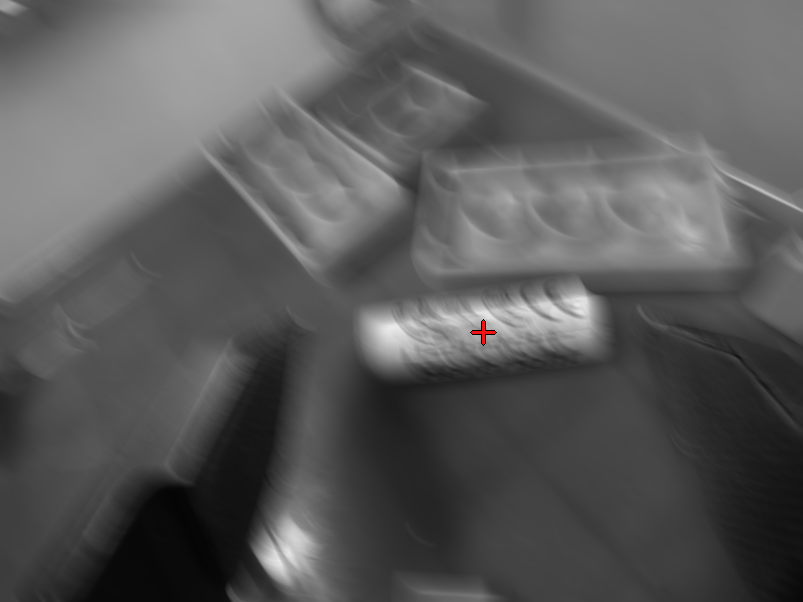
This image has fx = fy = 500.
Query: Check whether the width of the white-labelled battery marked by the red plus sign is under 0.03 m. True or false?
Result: true
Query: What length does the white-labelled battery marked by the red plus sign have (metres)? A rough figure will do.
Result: about 0.05 m
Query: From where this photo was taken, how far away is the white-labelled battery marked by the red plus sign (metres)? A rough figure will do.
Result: about 0.10 m
